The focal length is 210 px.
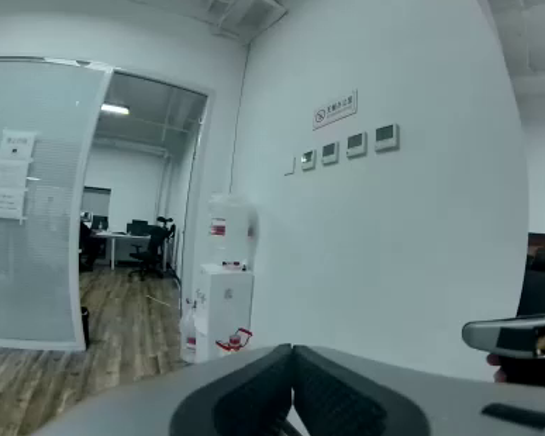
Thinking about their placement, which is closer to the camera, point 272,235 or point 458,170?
point 458,170

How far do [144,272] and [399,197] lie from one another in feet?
14.739

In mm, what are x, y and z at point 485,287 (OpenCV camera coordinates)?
(515, 157, 357)

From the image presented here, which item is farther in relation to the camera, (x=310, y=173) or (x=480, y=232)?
(x=310, y=173)

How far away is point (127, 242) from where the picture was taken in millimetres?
4232

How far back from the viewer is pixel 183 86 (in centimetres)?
174.9

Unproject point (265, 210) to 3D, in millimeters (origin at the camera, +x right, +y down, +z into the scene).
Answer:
(-43, -47, 1273)

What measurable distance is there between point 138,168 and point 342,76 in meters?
5.022

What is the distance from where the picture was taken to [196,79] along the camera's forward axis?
180.2 centimetres

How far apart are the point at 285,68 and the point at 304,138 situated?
0.687m

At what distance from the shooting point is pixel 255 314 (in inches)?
48.61

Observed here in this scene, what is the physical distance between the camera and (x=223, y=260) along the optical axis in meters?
1.246

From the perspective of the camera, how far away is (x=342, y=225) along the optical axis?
0.781m

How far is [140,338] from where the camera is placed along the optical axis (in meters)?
1.657

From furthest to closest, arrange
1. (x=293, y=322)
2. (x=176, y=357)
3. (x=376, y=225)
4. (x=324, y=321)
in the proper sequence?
(x=176, y=357), (x=293, y=322), (x=324, y=321), (x=376, y=225)

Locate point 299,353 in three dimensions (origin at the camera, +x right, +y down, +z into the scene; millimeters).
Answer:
(12, 66, 91)

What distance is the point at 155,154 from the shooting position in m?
4.696

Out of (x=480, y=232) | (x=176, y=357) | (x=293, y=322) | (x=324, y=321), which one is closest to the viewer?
(x=480, y=232)

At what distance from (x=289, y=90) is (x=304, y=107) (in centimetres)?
26.1

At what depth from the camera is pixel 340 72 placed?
2.911 ft

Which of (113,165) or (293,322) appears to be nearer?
(293,322)

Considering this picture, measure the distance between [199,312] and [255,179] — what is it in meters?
0.956

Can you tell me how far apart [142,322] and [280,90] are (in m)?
2.531
